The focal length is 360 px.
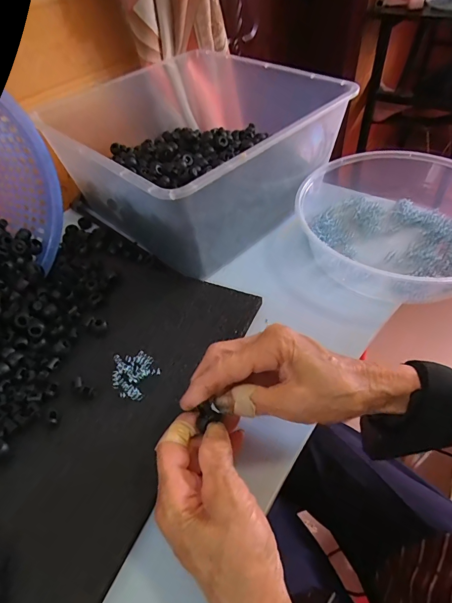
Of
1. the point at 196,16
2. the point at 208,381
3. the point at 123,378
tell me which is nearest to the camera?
the point at 208,381

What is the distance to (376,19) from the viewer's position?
4.192 ft

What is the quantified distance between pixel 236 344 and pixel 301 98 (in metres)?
0.377

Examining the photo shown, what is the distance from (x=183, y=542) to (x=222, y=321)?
7.95 inches

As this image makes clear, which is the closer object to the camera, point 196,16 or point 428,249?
point 428,249

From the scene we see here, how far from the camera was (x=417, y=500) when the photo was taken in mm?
406

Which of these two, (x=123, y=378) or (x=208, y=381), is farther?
(x=123, y=378)

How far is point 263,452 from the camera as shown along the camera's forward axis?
29.0cm

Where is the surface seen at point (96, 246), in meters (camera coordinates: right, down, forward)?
(-0.168, -0.071, 0.475)

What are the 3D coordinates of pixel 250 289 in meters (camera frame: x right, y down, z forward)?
(0.029, -0.013, 0.413)

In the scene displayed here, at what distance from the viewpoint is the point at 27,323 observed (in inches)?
14.33

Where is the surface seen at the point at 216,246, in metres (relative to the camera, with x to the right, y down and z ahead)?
(-0.010, -0.062, 0.412)

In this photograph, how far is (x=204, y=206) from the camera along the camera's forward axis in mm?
342

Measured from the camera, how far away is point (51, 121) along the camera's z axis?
46.9cm

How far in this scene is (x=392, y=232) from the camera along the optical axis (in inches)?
18.12

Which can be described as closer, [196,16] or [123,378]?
[123,378]

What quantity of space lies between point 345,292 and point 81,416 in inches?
11.52

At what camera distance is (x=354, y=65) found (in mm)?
1378

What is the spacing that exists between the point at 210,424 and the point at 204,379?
0.032m

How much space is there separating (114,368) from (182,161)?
25.7 centimetres

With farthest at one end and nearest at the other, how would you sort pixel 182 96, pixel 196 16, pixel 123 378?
pixel 182 96, pixel 196 16, pixel 123 378

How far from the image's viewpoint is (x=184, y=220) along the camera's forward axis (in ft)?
1.150

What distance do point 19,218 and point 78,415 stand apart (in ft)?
0.854
